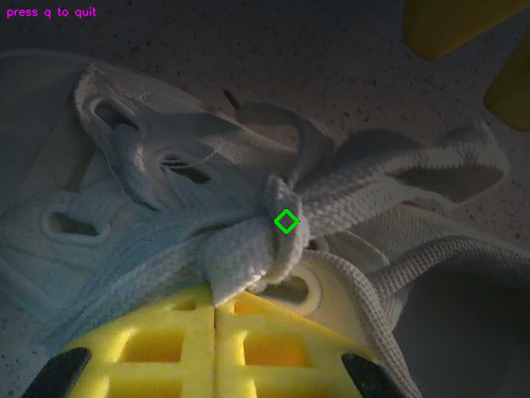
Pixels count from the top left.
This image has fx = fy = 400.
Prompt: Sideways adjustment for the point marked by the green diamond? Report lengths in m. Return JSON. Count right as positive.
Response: {"right_m": 0.014}

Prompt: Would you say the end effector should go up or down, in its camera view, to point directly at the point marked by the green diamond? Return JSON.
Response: {"answer": "up"}

